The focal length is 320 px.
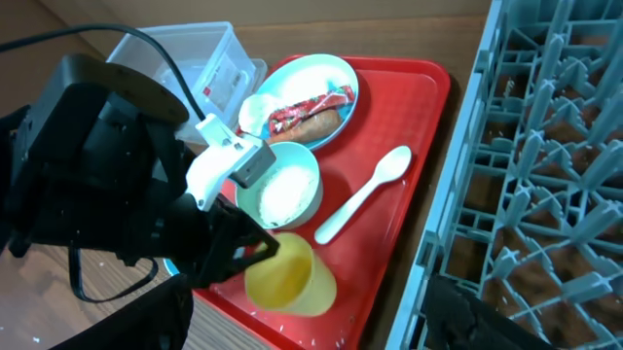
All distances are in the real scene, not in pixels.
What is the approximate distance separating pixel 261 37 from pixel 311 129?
12.41 inches

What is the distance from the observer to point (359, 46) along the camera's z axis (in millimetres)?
511

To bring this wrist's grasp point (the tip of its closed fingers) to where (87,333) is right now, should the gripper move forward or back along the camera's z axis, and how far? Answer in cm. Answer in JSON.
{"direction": "back", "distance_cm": 3.6}

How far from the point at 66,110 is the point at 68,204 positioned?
60 mm

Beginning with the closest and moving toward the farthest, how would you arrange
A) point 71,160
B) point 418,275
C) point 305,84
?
1. point 71,160
2. point 418,275
3. point 305,84

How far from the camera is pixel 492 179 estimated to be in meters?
0.338

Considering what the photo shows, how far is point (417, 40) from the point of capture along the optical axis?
0.468 m

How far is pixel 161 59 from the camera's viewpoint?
2.355 feet

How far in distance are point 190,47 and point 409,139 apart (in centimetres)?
47.4

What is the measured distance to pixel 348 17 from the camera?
0.545m

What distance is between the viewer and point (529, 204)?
31.3 centimetres

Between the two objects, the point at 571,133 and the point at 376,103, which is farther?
the point at 376,103

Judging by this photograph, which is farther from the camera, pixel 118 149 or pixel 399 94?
pixel 399 94

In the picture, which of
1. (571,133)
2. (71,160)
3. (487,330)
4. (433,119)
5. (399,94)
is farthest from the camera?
(399,94)

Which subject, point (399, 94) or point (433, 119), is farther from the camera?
point (399, 94)

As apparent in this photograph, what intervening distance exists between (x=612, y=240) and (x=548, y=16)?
0.260 metres

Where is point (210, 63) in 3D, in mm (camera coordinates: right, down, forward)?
(-149, -169, 481)

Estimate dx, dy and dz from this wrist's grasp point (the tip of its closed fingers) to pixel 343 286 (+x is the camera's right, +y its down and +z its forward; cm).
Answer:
(3.9, 9.2, 26.1)

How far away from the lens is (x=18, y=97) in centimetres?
75.6

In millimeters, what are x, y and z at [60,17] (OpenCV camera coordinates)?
(-620, -392, 783)

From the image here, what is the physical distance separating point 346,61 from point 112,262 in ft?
1.674

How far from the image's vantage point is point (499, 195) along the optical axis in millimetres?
328

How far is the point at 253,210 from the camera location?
426 mm

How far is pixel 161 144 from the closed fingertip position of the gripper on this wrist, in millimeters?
143

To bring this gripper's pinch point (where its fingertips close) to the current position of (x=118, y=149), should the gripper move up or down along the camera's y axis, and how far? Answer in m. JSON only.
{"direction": "up", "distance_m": 0.049}

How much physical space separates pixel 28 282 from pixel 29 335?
0.366ft

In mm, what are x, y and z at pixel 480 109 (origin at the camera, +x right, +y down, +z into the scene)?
(172, -65, 313)
